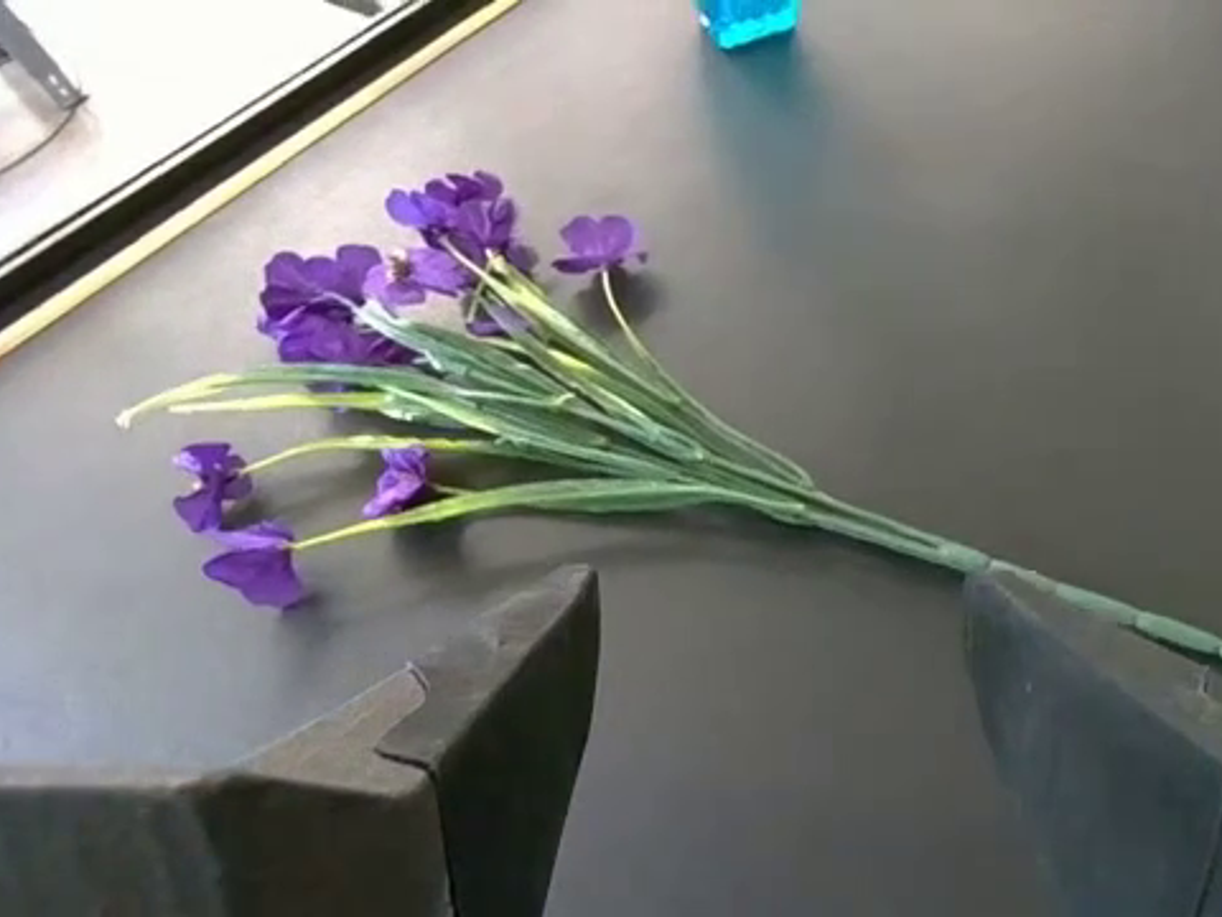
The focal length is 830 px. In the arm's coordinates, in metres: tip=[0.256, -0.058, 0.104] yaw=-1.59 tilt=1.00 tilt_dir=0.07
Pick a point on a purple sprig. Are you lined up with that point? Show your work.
Purple sprig: pixel (446, 383)
Where the gripper would land, going straight down: (826, 830)
Offset right in the image: about -0.119 m
Offset up in the image: about 0.145 m
Image right, in the arm's axes = (cos(yaw), sin(yaw)) = (cos(-1.59), sin(-1.59)) = (-0.019, -1.000)
Image up, in the arm's axes = (-sin(yaw), cos(yaw)) = (1.000, -0.019)
Move = offset right * image right + offset up * image up = -0.119 * (-0.019, -1.000) + 0.145 * (1.000, -0.019) = (0.147, 0.116) m
New position = tip + move = (0.256, -0.058) + (0.147, 0.116) = (0.403, 0.058) m
Distance to move = sqrt(0.147^2 + 0.116^2) = 0.187 m
Lined up (within 0.02 m)? 0.187 >= 0.02, so no
